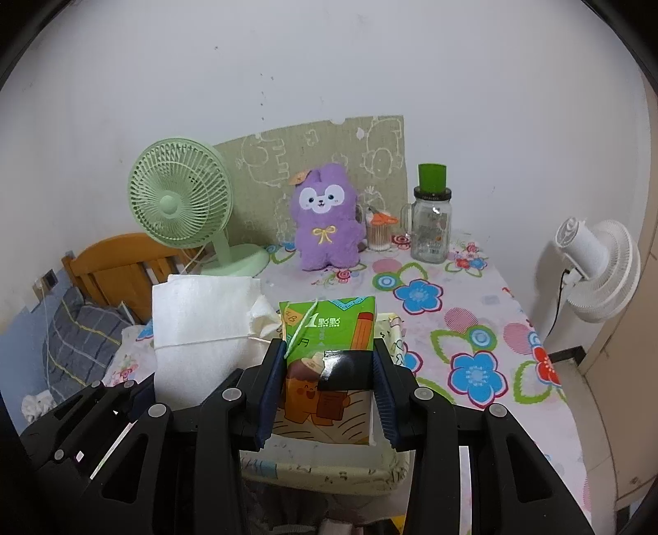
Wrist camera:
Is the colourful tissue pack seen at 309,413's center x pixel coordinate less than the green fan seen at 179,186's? no
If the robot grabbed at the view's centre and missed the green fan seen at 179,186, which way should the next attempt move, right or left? left
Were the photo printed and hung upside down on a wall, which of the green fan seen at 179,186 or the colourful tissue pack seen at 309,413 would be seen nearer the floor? the green fan
